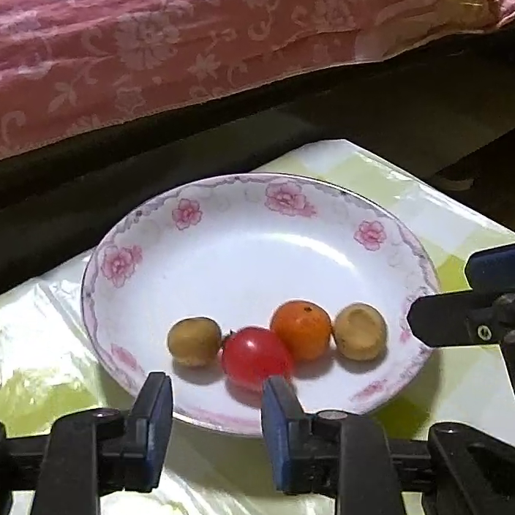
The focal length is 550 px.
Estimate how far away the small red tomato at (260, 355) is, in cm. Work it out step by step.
True size ≈ 3.0 cm
Endpoints: (225, 373), (283, 344)
Size in the image = √((283 - 225)² + (373 - 344)²) = 65 px
Distance from the camera = focal length · true size / size in the image = 550 · 3.0 / 65 = 25.4 cm
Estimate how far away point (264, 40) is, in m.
0.370
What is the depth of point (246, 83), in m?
0.377
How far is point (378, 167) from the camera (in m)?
0.400
